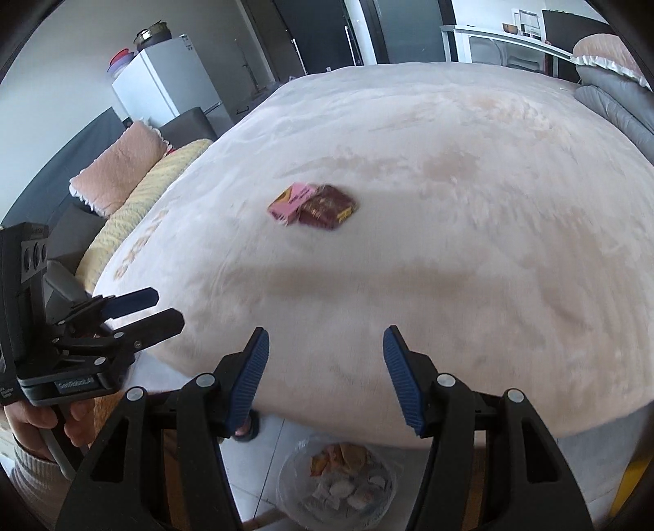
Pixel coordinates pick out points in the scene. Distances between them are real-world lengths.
> How distant is point 450,390 from point 180,185? Answer in a sentence.
It's about 27.6 inches.
> Is the camera closer to point 450,390 than to point 509,324? Write 1 for yes and 0 for no.
1
> Please tell me the depth of point 180,185 as seen from the camera. Tell me briefly.
Approximately 22.1 inches.
> Which is the more distant of point 464,228 and point 372,111? Answer in a sentence.
Point 372,111 is more distant.
> How much deeper does point 256,70 sit in the image than point 336,239? Tell me briefly.
by 83.9 inches
